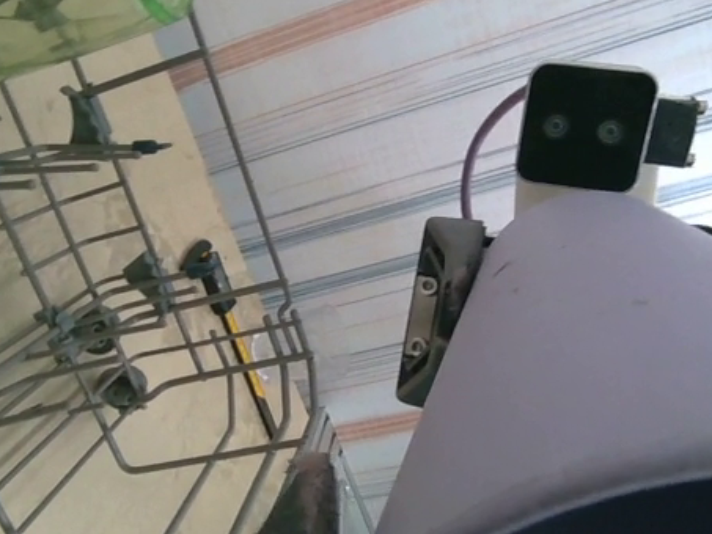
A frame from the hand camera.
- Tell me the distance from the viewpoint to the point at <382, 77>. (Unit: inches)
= 27
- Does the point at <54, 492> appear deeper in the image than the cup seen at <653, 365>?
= Yep
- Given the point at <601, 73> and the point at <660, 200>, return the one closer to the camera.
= point at <601, 73>
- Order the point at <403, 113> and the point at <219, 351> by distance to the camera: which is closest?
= point at <219, 351>
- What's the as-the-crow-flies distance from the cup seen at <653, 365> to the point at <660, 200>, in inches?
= 28
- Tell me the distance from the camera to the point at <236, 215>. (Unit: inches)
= 31
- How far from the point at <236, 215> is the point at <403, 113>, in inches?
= 10
